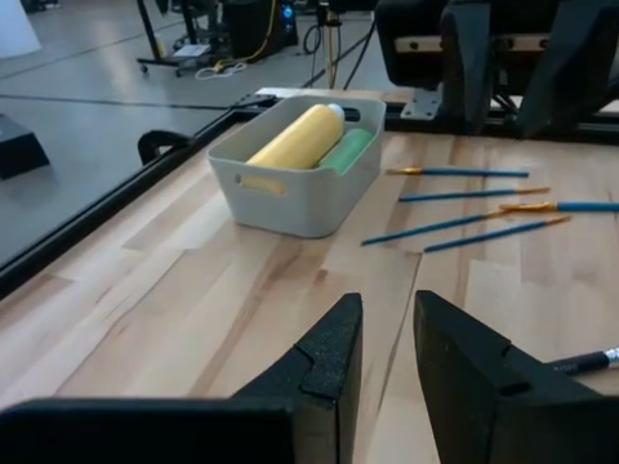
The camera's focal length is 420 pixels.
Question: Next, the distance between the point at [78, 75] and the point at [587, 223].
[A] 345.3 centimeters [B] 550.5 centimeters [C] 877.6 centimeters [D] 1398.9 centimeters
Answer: B

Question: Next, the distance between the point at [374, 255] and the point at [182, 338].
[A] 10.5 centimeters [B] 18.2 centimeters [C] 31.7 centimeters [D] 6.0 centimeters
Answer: B

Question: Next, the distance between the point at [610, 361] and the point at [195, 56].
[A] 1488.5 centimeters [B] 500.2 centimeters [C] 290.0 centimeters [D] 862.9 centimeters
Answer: B

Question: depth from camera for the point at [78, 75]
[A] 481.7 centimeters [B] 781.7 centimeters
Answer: A

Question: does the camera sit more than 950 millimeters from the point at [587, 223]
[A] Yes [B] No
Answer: B

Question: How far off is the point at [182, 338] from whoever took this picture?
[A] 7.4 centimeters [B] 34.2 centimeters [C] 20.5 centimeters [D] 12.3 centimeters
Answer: B

